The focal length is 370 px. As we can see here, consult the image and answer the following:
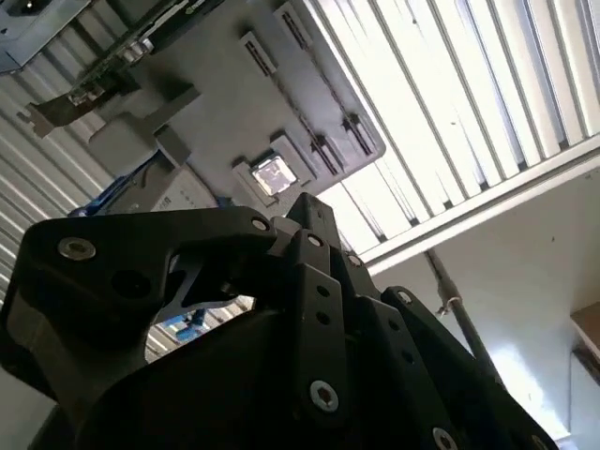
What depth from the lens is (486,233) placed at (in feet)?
2.41

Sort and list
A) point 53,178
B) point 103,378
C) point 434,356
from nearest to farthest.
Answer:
point 103,378, point 434,356, point 53,178

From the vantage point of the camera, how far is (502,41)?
0.31 m

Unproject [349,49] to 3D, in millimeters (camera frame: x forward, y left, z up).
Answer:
(318, -43, 151)

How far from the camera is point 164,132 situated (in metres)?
0.34

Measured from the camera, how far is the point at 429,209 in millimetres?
400

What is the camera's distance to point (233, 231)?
0.330 ft

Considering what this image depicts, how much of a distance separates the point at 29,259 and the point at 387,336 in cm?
7.3

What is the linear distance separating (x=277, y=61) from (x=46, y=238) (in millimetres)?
287

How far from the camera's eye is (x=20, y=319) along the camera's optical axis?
2.70 inches

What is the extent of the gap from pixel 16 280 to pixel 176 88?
301 millimetres

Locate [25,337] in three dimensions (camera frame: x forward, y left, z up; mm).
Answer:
(69, 51, -21)

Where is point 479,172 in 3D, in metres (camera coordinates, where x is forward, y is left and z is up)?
(0.376, -0.184, 0.053)

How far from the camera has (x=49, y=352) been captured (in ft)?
0.21

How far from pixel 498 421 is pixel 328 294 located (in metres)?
0.04

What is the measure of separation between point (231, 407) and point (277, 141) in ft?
0.99

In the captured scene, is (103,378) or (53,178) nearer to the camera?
(103,378)

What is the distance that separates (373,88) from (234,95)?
12.5 centimetres

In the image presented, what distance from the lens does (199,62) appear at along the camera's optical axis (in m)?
0.32

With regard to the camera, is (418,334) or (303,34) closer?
(418,334)

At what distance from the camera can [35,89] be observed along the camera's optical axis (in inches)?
13.40

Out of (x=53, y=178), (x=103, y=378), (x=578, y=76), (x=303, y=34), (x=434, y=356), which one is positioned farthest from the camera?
(x=53, y=178)

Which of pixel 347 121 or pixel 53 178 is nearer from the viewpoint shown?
pixel 347 121
